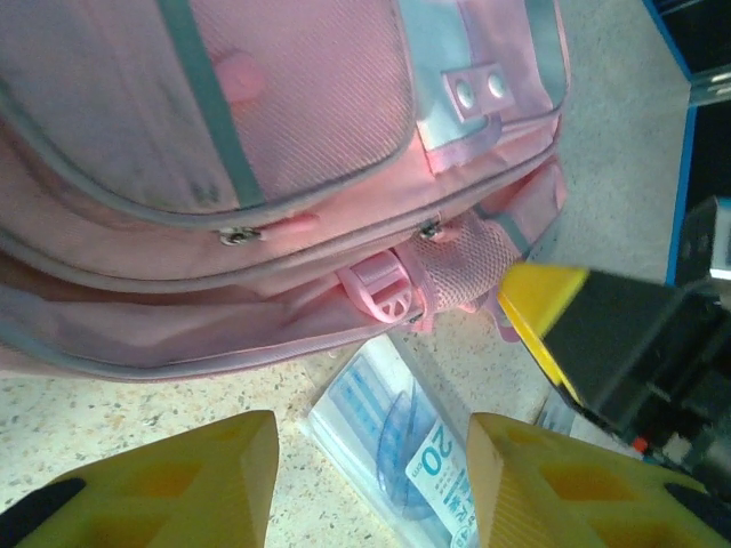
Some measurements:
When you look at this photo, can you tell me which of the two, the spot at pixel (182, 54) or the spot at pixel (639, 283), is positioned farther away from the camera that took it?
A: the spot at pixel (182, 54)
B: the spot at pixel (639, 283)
B
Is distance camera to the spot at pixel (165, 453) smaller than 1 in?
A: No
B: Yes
A
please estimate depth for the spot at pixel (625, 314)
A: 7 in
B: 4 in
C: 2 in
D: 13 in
A
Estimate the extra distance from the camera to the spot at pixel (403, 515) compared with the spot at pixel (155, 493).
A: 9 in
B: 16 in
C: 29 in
A
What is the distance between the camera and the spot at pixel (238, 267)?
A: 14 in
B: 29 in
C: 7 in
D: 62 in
C
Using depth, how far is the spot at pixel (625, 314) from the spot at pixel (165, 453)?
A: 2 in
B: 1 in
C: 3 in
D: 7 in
D
